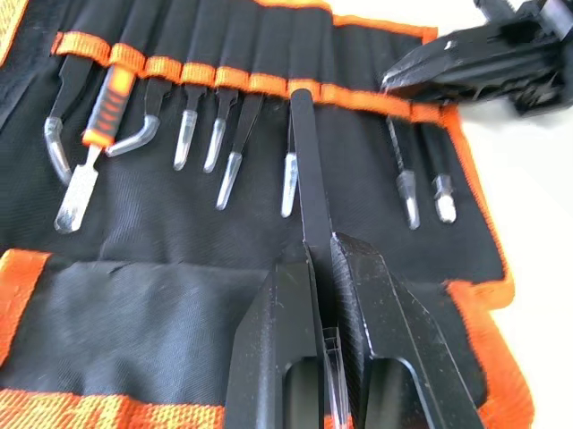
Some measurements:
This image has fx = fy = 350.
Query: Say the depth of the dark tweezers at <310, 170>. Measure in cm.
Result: 11.8 cm.
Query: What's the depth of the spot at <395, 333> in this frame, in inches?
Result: It's 2.3 in away.
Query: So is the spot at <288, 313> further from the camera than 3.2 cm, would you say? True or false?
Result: True
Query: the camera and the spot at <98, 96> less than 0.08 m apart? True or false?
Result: False
